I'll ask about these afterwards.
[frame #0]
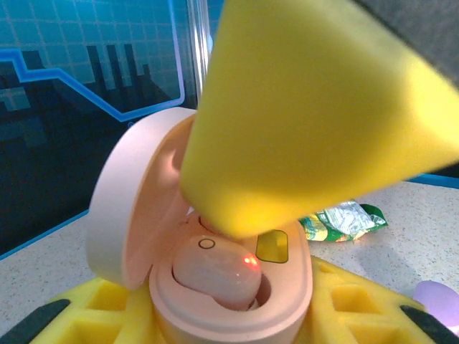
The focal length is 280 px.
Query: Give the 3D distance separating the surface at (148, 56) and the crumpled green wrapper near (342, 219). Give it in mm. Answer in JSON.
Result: {"answer_mm": 547}
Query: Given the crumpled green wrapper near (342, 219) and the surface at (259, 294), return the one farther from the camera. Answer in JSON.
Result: {"answer": "crumpled green wrapper near (342, 219)"}
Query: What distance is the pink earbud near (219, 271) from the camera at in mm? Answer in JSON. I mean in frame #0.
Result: {"answer_mm": 59}
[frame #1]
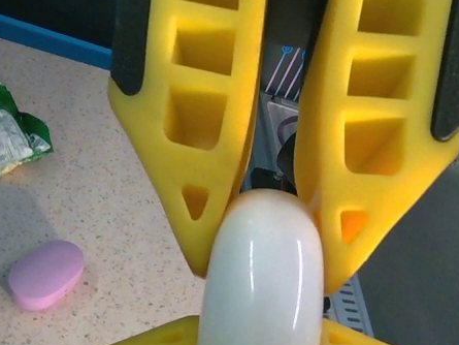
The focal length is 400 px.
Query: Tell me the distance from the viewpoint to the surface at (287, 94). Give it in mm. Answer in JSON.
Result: {"answer_mm": 707}
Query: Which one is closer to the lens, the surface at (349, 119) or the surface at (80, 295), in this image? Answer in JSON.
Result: {"answer": "surface at (349, 119)"}
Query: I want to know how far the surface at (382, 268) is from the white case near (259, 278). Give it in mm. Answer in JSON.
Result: {"answer_mm": 487}
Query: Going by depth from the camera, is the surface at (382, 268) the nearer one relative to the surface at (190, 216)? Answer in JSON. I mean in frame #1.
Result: {"answer": false}
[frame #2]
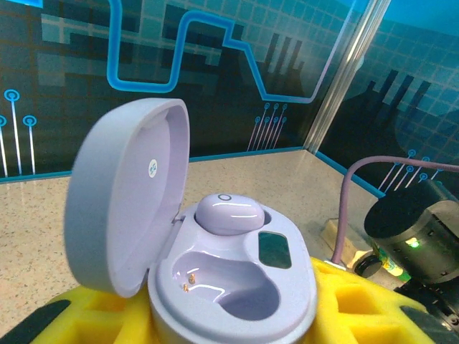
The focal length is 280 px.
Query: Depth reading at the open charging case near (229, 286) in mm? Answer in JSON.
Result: {"answer_mm": 66}
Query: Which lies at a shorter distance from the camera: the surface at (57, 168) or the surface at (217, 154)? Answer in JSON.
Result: {"answer": "surface at (57, 168)"}
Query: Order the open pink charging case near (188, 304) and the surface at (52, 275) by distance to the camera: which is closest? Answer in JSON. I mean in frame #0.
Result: {"answer": "open pink charging case near (188, 304)"}
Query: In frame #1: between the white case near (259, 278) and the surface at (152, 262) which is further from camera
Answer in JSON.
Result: {"answer": "surface at (152, 262)"}
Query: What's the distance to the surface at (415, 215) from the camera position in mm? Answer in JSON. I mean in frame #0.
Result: {"answer_mm": 448}
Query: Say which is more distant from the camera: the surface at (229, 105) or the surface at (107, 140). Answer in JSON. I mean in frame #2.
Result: {"answer": "surface at (229, 105)"}
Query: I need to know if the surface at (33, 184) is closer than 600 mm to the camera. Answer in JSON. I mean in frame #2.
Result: {"answer": true}
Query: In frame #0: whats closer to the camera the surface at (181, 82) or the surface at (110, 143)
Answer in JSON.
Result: {"answer": "surface at (110, 143)"}
